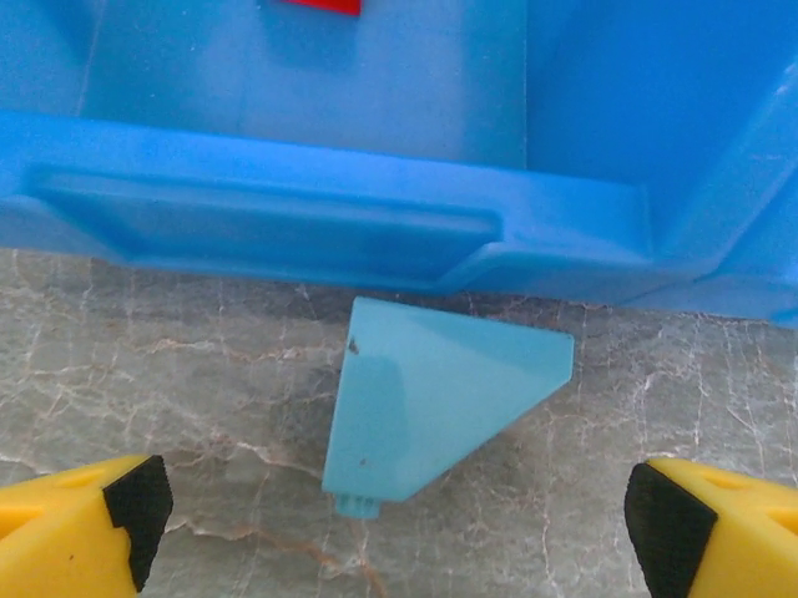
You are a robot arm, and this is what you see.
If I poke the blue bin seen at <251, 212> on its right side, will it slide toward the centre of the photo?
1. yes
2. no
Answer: 2. no
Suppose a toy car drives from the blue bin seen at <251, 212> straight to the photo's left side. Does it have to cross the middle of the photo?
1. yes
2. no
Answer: 2. no
